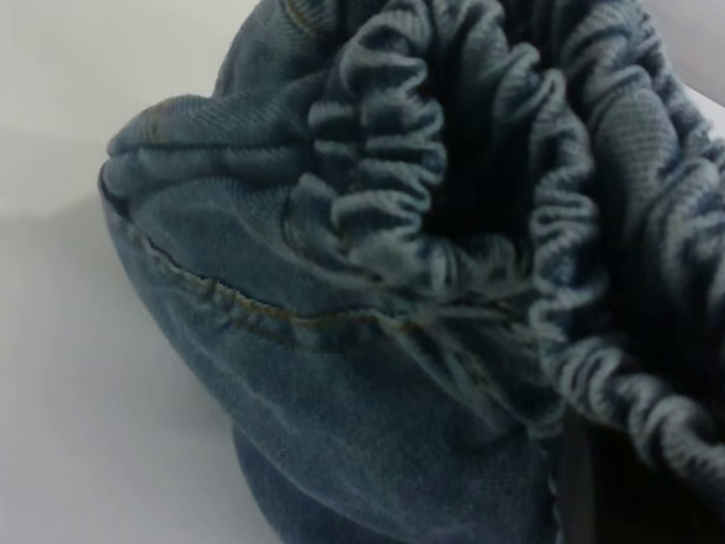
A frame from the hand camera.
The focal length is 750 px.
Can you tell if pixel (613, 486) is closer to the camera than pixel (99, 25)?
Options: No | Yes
Yes
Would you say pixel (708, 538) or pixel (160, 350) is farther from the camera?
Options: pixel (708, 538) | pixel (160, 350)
pixel (160, 350)
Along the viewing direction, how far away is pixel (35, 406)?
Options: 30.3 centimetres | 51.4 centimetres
30.3 centimetres
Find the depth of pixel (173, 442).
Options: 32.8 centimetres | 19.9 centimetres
32.8 centimetres
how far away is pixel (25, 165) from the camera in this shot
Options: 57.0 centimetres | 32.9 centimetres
32.9 centimetres
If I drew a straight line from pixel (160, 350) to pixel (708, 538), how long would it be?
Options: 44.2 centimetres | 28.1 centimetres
28.1 centimetres
